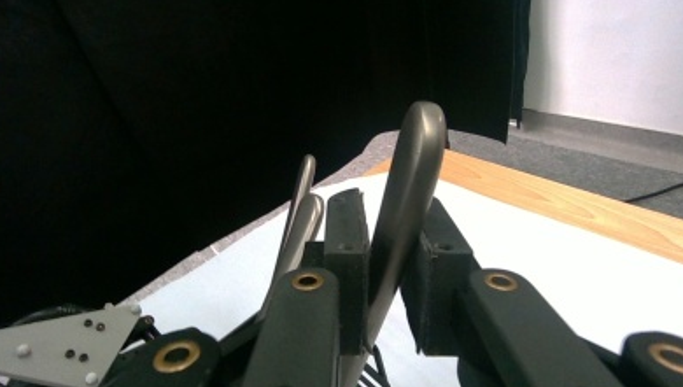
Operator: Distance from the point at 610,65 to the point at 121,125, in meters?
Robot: Somewhere around 1.73 m.
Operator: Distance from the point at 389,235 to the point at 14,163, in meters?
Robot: Somewhere around 1.11 m.
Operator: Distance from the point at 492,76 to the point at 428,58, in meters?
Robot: Somewhere around 0.24 m.
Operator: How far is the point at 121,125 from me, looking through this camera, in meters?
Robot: Approximately 0.99 m.
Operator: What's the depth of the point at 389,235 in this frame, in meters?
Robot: Maybe 0.09 m.
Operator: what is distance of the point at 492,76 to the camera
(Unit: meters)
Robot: Roughly 1.31 m.
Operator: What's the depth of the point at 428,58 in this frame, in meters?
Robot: Maybe 1.41 m.
